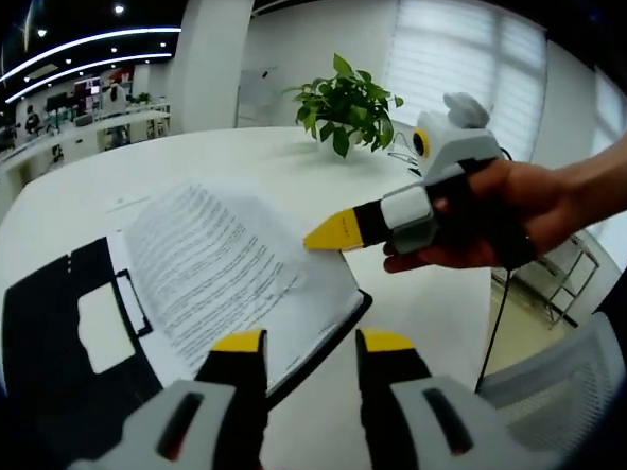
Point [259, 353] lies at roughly 8.4 centimetres from the camera.
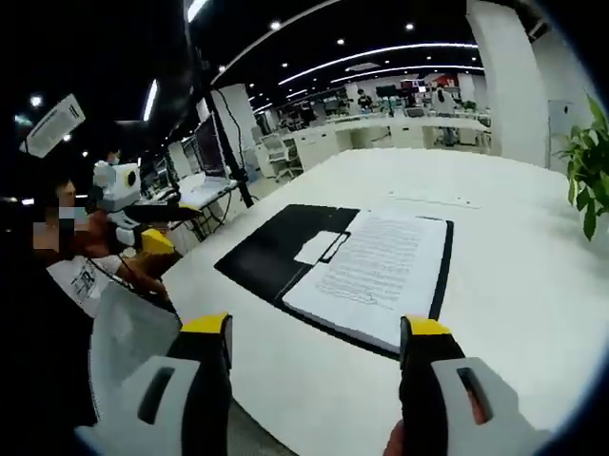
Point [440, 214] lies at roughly 35.9 centimetres from the camera.
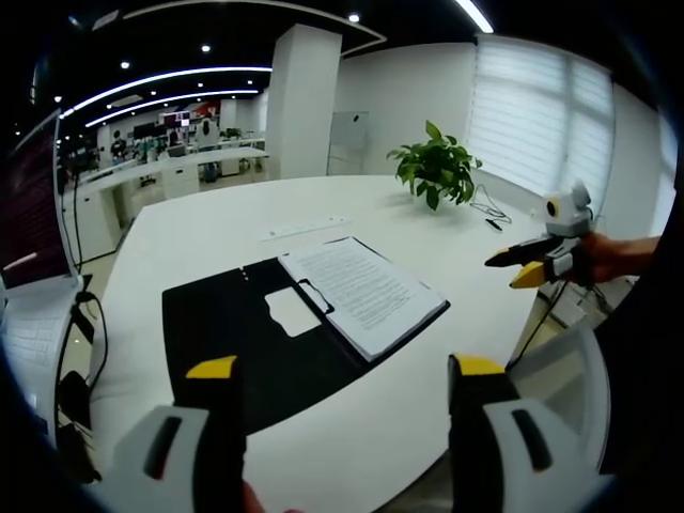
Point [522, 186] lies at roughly 169.8 centimetres from the camera.
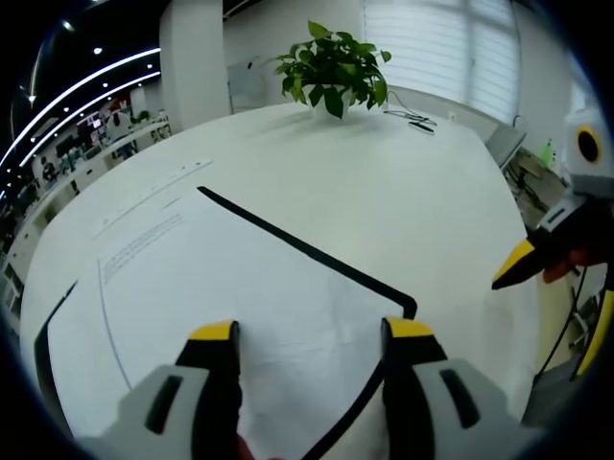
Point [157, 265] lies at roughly 15.1 centimetres from the camera.
